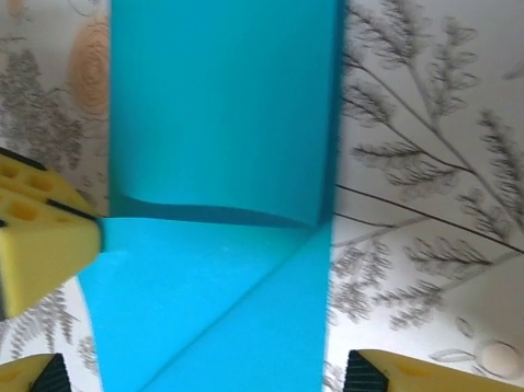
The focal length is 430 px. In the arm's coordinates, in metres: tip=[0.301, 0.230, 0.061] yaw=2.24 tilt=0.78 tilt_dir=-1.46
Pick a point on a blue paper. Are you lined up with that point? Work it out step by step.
Blue paper: at (205, 288)
Spot straight below the gripper: (309, 317)
Offset right in the image ≈ -0.040 m
Offset up in the image ≈ 0.003 m
Image right, in the arm's axes = (cos(yaw), sin(yaw)) = (cos(2.24), sin(2.24)) = (-0.620, 0.784)
Image up, in the arm's axes = (-sin(yaw), cos(yaw)) = (-0.784, -0.620)
Move = offset right × image right + offset up × image up = -0.040 × (-0.620, 0.784) + 0.003 × (-0.784, -0.620) = (0.022, -0.033) m
New position = tip + move = (0.301, 0.230) + (0.022, -0.033) = (0.323, 0.197) m
Distance to move = √(0.022² + (-0.033)²) = 0.040 m
Lined up (within 0.02 m)? 0.040 ≥ 0.02, so no
